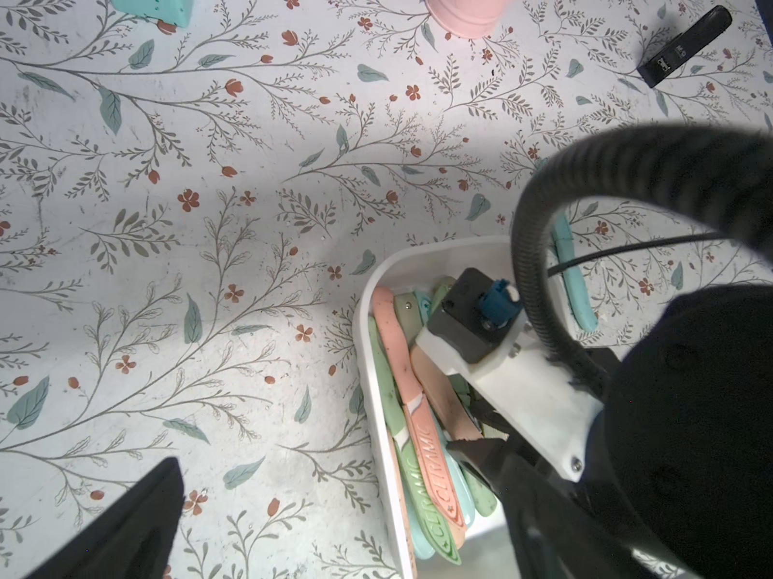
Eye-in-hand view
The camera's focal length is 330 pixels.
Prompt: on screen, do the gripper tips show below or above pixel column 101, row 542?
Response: above

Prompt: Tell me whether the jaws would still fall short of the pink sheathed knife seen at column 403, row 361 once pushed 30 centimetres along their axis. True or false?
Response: false

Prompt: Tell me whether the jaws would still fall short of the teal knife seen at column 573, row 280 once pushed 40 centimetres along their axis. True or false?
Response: false

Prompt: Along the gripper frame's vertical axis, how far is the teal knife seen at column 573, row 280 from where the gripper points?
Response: 4.9 centimetres down

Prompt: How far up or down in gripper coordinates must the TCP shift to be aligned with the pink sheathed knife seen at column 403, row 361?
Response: 7.3 centimetres down

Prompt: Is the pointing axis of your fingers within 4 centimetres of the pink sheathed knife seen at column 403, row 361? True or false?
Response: false

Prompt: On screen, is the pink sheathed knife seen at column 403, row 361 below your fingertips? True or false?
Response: false

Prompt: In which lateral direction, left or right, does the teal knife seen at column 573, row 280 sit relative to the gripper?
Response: right

